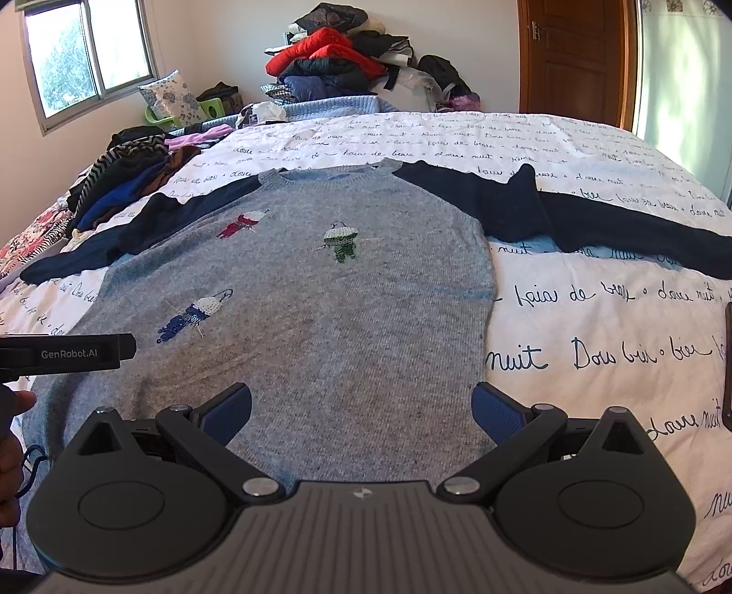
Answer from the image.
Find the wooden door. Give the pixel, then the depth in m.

column 572, row 54, 1.60 metres

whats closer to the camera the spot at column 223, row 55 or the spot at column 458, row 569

spot at column 458, row 569

